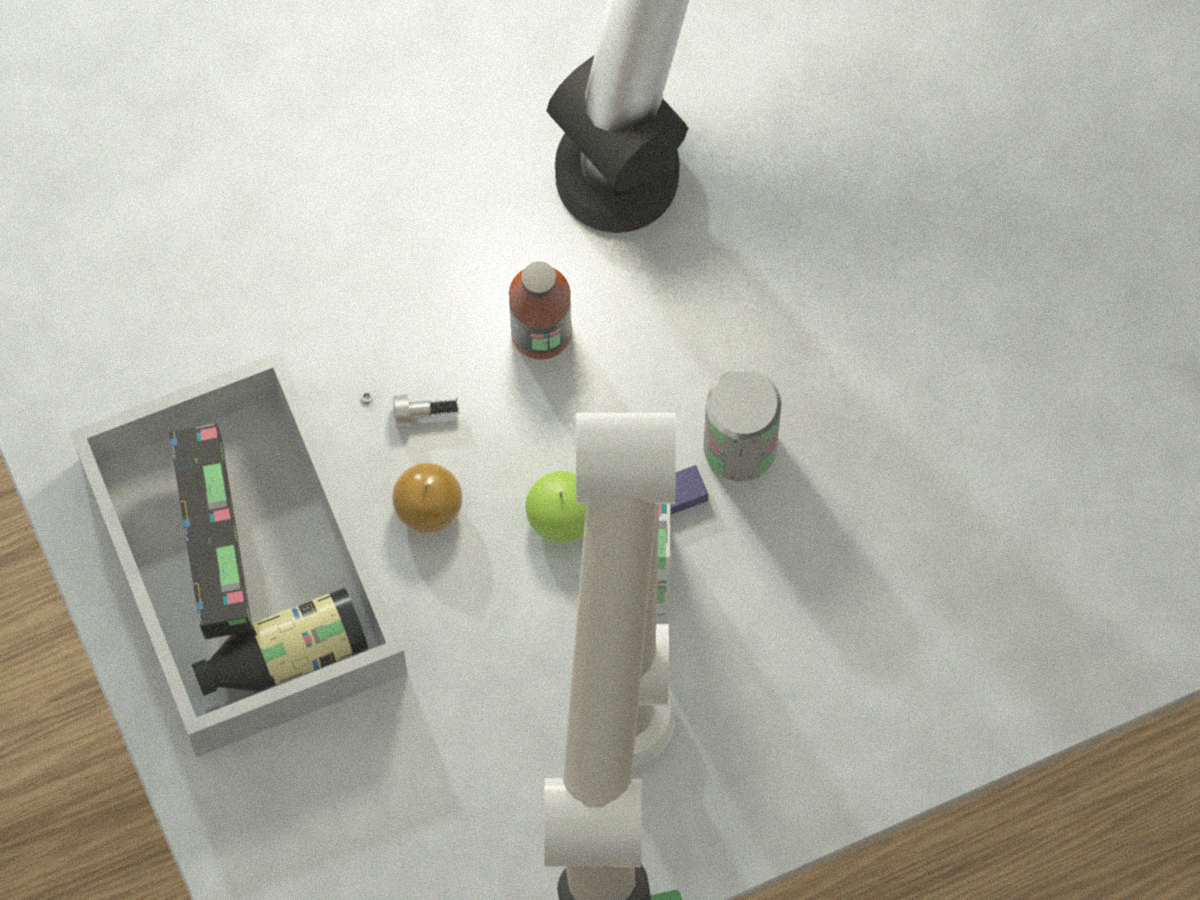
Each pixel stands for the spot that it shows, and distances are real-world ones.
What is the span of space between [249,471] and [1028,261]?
736mm

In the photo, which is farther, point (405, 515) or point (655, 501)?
point (405, 515)

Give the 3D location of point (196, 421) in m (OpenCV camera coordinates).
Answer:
(-0.363, -0.026, 3.897)

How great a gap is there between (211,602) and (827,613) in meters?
0.547

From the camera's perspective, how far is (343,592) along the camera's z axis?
12.478 feet

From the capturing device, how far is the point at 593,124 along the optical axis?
382.8cm

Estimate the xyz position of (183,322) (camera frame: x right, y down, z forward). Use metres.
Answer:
(-0.379, -0.116, 3.944)

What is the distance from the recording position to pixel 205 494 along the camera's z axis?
3801 mm

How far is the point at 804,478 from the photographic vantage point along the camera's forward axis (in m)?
3.893

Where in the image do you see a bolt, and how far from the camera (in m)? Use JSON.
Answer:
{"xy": [419, 409], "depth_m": 3.892}

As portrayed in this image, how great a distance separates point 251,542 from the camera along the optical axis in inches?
152.43

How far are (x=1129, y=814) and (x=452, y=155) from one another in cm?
114.8

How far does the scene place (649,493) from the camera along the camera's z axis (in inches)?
127.69

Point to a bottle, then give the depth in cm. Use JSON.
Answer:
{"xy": [540, 311], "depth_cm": 383.4}

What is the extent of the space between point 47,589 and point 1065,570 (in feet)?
4.338

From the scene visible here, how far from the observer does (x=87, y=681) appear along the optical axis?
467.5cm

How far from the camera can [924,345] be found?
393.5cm

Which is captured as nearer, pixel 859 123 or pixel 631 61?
pixel 631 61

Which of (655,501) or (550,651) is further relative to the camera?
(550,651)
